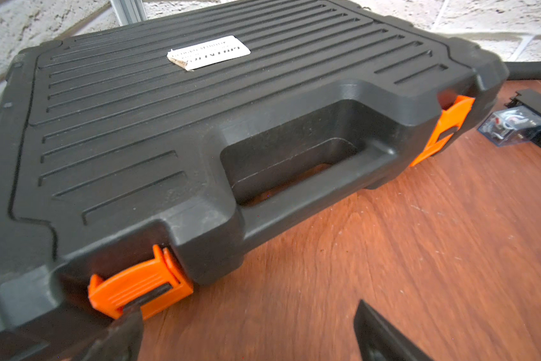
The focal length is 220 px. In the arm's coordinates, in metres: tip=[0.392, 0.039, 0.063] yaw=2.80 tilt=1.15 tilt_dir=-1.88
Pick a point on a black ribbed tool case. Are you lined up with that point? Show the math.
Black ribbed tool case: pixel (214, 124)
Where the gripper would land if lowered straight down: (253, 335)
Error right in the picture ≈ -0.019 m
Error up in the picture ≈ 0.092 m
Picture right, in the arm's axes = (cos(yaw), sin(yaw)) = (cos(2.80), sin(2.80)) = (-0.942, 0.335)
Picture up, in the arm's axes = (-sin(yaw), cos(yaw)) = (-0.335, -0.942)
Move = error right × picture right + error up × picture up = -0.019 × (-0.942, 0.335) + 0.092 × (-0.335, -0.942) = (-0.013, -0.093) m
New position = tip + move = (0.392, 0.039) + (-0.013, -0.093) = (0.379, -0.054) m
Length of the move = √((-0.013)² + (-0.093)²) = 0.094 m
Lined up (within 0.02 m)? 0.094 ≥ 0.02, so no
